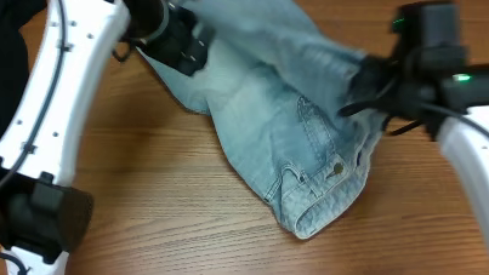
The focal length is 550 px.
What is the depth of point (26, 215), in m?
0.529
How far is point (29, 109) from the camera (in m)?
0.485
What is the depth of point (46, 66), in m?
0.489
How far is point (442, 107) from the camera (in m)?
0.524
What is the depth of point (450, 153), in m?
0.524
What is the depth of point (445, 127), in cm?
52.4
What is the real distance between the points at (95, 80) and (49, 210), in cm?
12.9
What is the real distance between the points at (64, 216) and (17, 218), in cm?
6.8
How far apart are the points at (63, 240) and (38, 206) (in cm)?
5.8
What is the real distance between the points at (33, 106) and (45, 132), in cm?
2.7
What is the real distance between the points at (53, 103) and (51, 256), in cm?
15.9
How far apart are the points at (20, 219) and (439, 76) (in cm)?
42.4
